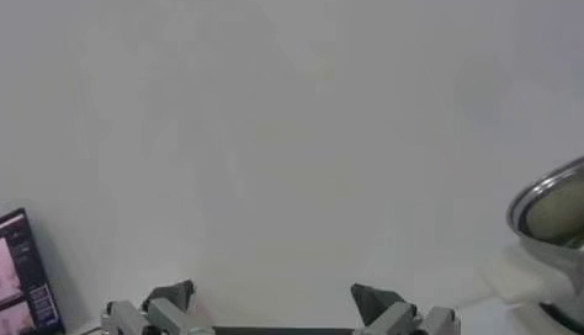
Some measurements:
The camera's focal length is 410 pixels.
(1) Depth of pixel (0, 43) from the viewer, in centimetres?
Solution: 75.4 cm
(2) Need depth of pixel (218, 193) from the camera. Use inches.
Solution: 28.0 in
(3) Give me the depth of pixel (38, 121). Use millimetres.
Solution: 751 mm
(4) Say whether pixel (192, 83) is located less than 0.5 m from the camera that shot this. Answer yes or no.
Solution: No
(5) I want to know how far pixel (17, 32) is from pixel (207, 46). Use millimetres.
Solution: 388 mm
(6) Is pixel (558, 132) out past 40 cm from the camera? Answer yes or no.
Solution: Yes
